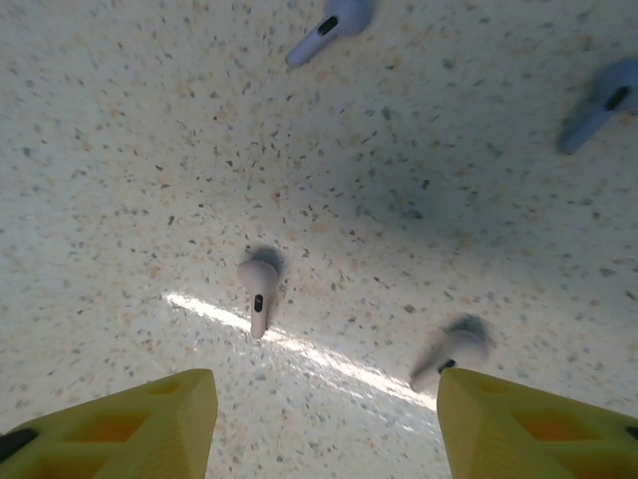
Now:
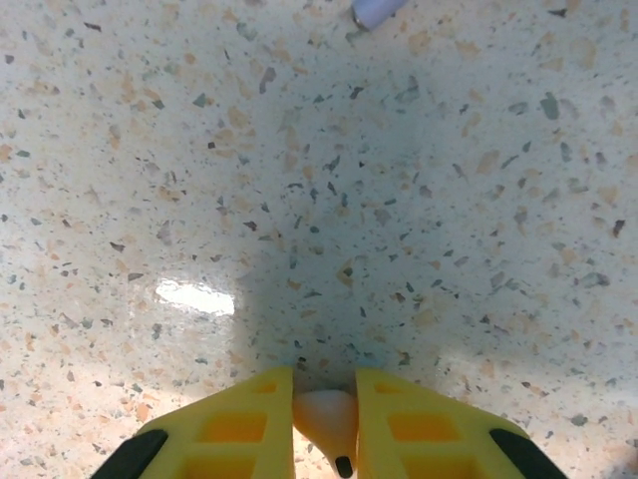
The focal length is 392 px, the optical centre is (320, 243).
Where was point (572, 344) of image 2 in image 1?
[403, 255]
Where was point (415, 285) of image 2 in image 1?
[313, 207]
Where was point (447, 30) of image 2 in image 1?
[335, 71]
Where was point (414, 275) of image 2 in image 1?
[313, 201]
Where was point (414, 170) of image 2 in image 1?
[315, 140]
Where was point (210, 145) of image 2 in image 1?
[214, 118]
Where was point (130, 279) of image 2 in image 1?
[162, 187]
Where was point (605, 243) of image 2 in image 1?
[419, 193]
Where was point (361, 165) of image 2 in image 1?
[288, 135]
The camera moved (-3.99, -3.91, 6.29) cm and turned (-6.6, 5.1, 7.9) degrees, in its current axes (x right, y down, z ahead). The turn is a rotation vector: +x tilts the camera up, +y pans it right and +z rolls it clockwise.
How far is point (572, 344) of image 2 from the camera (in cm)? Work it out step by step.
Same point in image 1: (403, 255)
Lens distortion: small
Corrected for the turn = (403, 255) rotated by (6.6, -5.1, -7.9) degrees = (365, 201)
Parallax in x = 365 - 572 = -207 px
Pixels from centre = 365 - 320 = 45 px
Depth = (focal length * move right - pixels from centre * move ahead) / parallax = (392 * (-3.99) - 45 * 6.29) / (-207) = (-1564.08 - 283.05) / (-207) = -1847.13 / (-207) = 8.9 cm
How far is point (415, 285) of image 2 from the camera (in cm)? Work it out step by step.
Same point in image 1: (313, 207)
Lens distortion: small
Corrected for the turn = (313, 207) rotated by (6.6, -5.1, -7.9) degrees = (269, 164)
Parallax in x = 269 - 415 = -146 px
Pixels from centre = 269 - 320 = -51 px
Depth = (focal length * move right - pixels from centre * move ahead) / parallax = (392 * (-3.99) - (-51) * 6.29) / (-146) = (-1564.08 - (-320.79)) / (-146) = -1243.29 / (-146) = 8.5 cm
